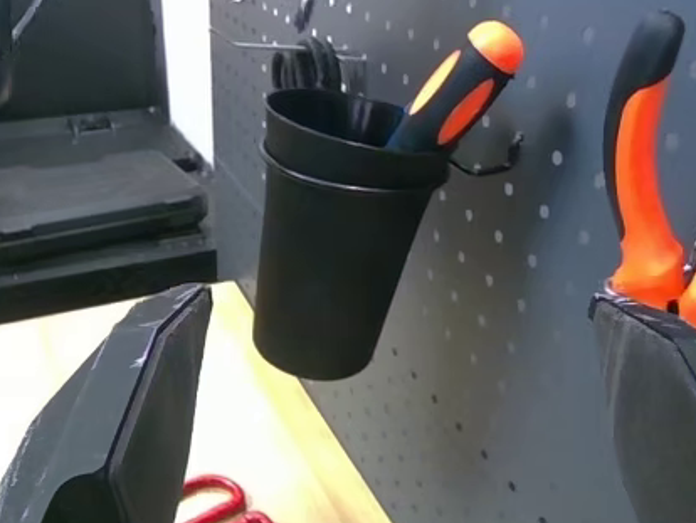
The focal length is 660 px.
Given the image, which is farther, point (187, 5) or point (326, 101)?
point (187, 5)

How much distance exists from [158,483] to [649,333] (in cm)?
7.7

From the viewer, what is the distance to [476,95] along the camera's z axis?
251 millimetres

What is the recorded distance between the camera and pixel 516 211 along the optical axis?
0.306 metres

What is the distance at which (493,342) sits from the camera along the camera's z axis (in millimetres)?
339

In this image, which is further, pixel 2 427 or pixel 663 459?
pixel 2 427

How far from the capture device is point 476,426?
14.33 inches

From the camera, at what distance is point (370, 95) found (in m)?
0.408

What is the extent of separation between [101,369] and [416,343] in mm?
324

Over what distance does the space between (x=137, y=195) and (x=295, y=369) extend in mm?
796

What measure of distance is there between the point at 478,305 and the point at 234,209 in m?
0.409

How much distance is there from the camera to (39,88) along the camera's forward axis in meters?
1.505

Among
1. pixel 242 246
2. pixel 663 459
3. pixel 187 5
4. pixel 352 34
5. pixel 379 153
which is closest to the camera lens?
pixel 663 459

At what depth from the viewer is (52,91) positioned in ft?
4.997

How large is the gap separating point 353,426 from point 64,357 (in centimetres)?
28.7

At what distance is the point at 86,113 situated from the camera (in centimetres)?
157.5

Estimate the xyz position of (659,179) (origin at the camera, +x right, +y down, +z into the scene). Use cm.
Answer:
(11.1, -2.9, 23.7)

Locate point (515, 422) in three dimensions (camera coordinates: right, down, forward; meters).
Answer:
(0.084, 0.081, 0.333)

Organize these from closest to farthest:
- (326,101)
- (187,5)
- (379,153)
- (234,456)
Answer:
(379,153), (326,101), (234,456), (187,5)

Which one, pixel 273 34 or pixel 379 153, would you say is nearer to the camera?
pixel 379 153

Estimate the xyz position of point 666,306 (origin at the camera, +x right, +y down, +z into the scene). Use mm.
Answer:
(100, 14, 209)

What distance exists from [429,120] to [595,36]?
69 mm

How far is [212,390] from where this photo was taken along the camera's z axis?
59.4 cm
